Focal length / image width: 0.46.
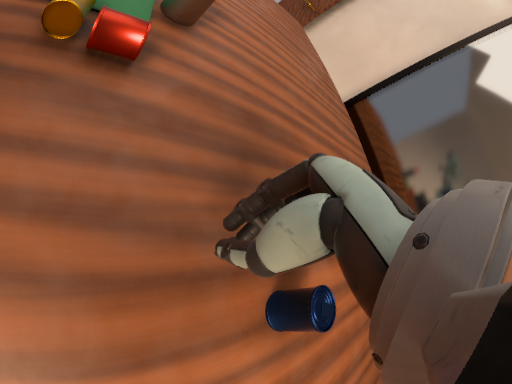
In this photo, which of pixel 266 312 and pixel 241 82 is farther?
pixel 241 82

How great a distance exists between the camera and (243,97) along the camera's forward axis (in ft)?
0.993

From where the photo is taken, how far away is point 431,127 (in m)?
0.725

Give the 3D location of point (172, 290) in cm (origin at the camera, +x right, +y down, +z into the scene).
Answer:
(-5.9, 7.0, 14.9)

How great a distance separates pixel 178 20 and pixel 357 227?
1.108ft

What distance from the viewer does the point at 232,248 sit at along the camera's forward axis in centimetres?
12.0

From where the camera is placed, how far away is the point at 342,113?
2.295 ft

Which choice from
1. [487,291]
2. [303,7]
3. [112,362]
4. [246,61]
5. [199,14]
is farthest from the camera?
[303,7]

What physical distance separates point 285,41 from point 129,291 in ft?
2.298

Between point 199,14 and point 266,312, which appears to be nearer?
point 266,312

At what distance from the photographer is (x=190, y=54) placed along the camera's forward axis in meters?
0.255

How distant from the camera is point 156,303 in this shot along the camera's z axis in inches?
5.38

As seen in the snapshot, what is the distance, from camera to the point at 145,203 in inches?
6.24

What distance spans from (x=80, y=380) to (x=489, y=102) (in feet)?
3.934

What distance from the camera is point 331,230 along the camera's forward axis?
0.074 meters

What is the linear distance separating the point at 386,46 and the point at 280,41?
77.8 centimetres

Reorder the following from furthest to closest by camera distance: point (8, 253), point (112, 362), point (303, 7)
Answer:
point (303, 7), point (112, 362), point (8, 253)

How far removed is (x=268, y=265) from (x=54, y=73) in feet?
0.703

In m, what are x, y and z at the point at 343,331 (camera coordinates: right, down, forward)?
(0.127, 0.202, 0.282)

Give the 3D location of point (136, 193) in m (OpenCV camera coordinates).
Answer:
(-0.087, 0.001, 0.156)

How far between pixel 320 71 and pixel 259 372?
846 mm

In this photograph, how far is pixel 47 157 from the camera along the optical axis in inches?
4.39

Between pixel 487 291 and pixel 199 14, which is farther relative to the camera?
pixel 199 14
